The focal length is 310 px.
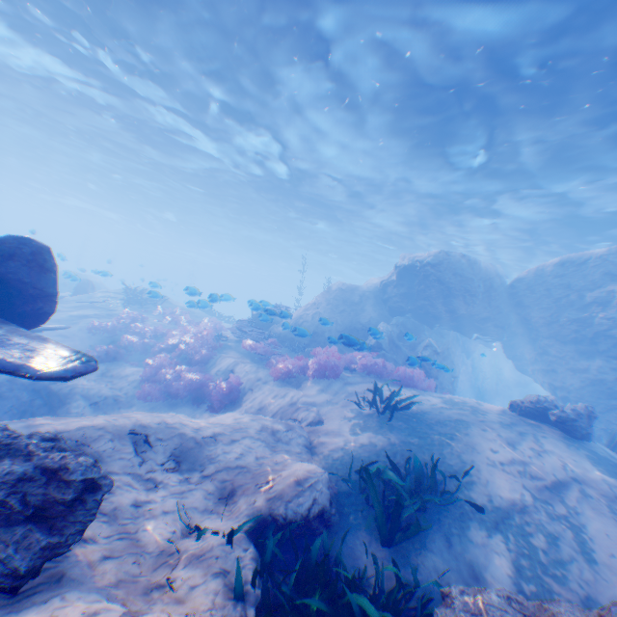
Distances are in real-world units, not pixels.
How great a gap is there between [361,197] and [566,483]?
18.7 m

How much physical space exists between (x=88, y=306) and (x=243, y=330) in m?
10.4

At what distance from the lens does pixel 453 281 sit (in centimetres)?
1532

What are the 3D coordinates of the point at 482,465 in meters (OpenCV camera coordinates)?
(3.59, 3.23, 6.37)

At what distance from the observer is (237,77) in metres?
13.0

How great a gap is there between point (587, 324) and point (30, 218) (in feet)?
335

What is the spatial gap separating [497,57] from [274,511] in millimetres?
13422

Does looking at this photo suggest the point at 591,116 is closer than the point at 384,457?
No

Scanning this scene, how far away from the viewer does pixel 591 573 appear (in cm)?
452

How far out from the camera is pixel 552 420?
812 cm

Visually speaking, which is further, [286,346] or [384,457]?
[286,346]

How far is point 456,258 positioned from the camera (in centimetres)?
1512

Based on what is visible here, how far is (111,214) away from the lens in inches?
1845

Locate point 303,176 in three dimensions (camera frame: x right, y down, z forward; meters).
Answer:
(-0.35, -8.63, 20.23)

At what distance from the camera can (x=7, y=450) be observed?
3020mm

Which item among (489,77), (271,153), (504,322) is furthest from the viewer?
(271,153)

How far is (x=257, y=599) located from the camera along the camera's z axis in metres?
3.21

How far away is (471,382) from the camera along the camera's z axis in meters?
24.0

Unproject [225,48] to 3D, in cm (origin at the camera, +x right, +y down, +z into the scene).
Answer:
(-316, -984, 1168)

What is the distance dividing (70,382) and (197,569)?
11.0 metres

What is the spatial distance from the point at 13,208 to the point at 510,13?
9006 cm

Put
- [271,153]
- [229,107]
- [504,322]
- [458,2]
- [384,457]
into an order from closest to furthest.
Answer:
[384,457] < [458,2] < [229,107] < [504,322] < [271,153]

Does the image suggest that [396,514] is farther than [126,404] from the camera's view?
No
